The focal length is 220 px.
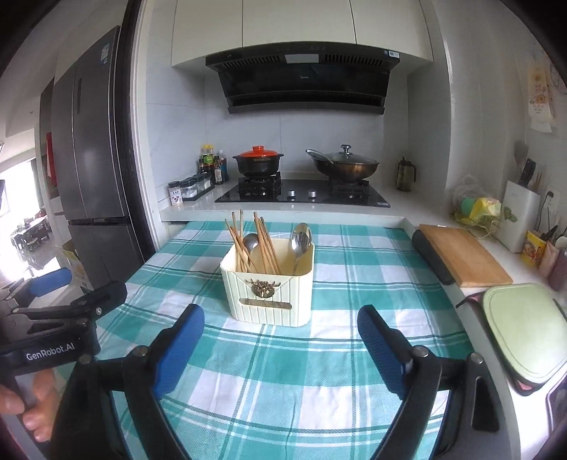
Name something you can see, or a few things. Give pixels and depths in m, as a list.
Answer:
- cream holder (269, 294): 0.361 m

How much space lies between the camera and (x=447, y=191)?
0.71 meters

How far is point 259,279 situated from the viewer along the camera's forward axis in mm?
351

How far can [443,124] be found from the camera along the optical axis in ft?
2.08

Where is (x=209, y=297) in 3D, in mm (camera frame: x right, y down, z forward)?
(-163, 121, 477)

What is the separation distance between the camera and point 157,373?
6.5cm

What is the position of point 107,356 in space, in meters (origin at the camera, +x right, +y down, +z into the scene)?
(-0.352, 0.229, 0.295)

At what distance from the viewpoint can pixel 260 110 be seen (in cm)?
106.2

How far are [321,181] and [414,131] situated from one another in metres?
0.65

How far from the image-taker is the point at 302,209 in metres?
0.80

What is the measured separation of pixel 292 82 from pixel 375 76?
434 mm

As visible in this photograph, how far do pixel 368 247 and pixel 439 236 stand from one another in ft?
0.79

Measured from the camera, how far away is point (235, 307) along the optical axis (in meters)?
0.40

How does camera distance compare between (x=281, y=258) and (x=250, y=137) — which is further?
(x=250, y=137)

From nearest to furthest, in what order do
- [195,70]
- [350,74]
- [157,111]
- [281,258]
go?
1. [281,258]
2. [157,111]
3. [350,74]
4. [195,70]

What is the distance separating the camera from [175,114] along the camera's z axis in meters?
0.86

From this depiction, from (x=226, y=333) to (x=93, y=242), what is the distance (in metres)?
1.26

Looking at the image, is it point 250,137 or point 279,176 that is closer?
point 279,176
